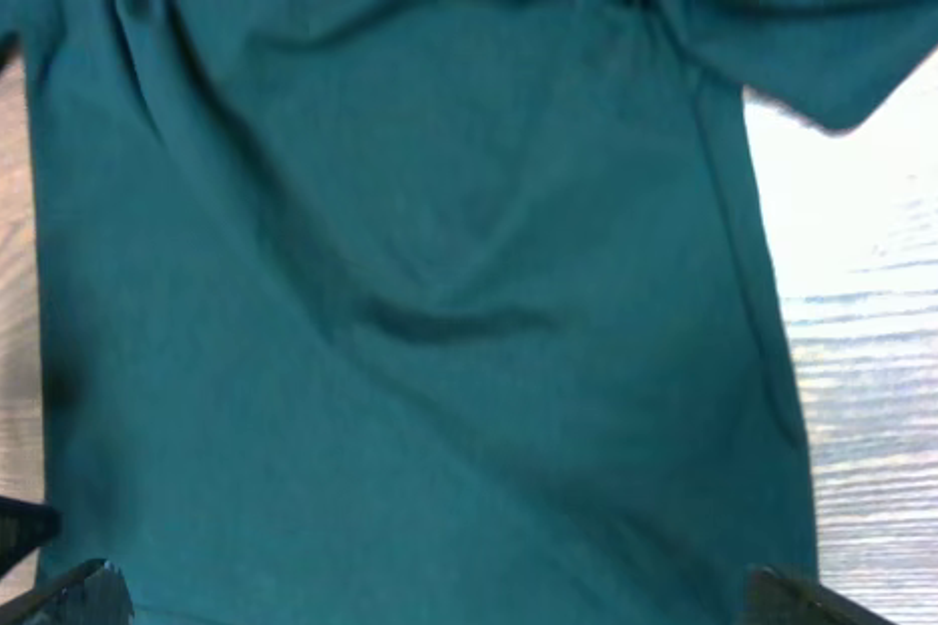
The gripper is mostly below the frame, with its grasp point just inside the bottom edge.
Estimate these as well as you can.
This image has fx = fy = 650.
* **distance, fingertips to the fabric seen at (426, 449) (millimeters):** 248
